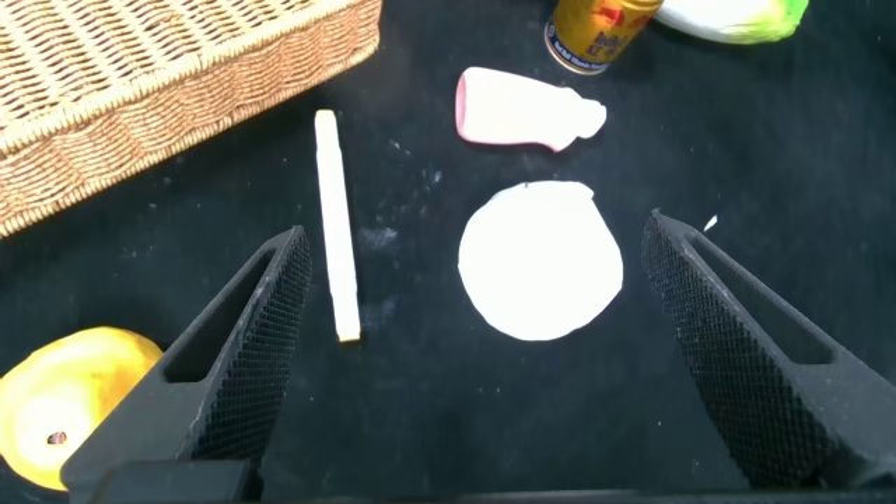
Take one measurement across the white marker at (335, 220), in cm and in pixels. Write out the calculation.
Actual size ~ 15.2 cm
Endpoints: (324, 110), (348, 340)
Apparent size = sqrt((348 - 324)**2 + (340 - 110)**2) = 231 px
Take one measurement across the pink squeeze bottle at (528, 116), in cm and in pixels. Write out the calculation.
Actual size ~ 4.9 cm
Endpoints: (524, 142), (535, 79)
Apparent size = sqrt((535 - 524)**2 + (142 - 79)**2) = 64 px
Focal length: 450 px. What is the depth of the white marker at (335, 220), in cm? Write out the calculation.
Distance from the camera = focal length * actual size / apparent size = 450 * 15.2 / 231 = 29.6 cm
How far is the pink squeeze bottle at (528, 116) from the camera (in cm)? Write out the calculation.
Distance from the camera = focal length * actual size / apparent size = 450 * 4.9 / 64 = 34.5 cm
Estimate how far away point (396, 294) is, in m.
0.289
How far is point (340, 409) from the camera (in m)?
0.260
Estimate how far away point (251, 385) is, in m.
0.083
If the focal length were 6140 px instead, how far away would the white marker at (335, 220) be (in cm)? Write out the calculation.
Distance from the camera = focal length * actual size / apparent size = 6140 * 15.2 / 231 = 404.0 cm
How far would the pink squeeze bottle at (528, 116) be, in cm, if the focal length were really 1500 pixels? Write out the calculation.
Distance from the camera = focal length * actual size / apparent size = 1500 * 4.9 / 64 = 114.8 cm
